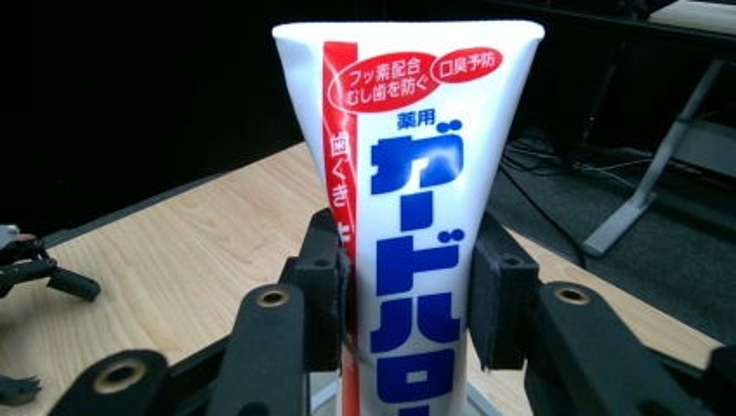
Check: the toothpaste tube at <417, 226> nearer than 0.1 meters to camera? Yes.
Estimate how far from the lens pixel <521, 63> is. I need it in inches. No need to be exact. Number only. 3
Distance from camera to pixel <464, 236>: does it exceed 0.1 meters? No.
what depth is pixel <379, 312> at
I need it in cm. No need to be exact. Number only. 8
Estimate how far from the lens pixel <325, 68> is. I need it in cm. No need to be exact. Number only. 7
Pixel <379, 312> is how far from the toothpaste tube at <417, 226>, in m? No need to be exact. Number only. 0.02
